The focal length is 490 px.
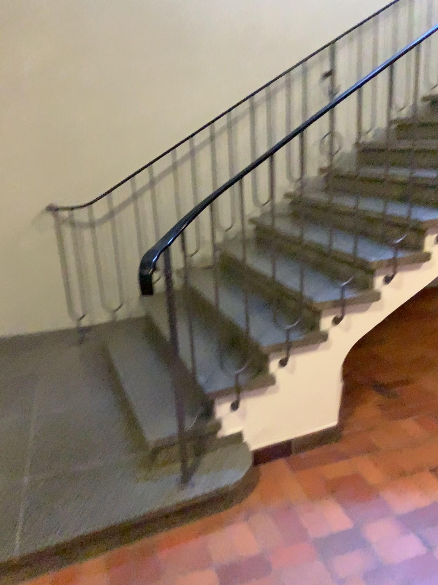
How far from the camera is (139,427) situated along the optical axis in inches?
93.3

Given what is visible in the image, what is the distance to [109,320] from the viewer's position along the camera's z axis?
3910mm

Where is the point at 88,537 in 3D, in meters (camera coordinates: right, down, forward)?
(-0.50, 0.97, 1.89)

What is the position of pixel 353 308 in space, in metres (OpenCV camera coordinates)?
(0.68, 0.11, 2.45)

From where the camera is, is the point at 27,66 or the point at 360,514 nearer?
the point at 360,514

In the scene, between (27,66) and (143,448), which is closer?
(143,448)

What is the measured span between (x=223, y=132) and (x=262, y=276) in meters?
1.40

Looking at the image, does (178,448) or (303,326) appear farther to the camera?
(303,326)

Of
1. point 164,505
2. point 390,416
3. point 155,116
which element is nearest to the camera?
point 164,505

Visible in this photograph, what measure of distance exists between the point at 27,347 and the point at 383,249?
104 inches

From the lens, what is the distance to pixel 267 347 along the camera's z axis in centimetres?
231

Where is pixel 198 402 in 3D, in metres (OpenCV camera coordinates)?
(-0.09, 0.51, 2.16)

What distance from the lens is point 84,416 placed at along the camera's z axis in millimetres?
2686

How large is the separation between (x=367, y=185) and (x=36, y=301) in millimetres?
2563

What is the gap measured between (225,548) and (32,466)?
0.98 metres

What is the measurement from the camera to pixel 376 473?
7.70ft

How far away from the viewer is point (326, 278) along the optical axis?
2.47 meters

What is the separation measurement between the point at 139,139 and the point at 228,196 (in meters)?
0.82

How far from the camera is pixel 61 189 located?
3574mm

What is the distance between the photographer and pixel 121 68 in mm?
3467

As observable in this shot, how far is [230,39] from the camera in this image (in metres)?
3.63

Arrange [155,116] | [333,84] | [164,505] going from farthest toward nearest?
[333,84] > [155,116] > [164,505]

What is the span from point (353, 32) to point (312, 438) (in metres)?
3.15
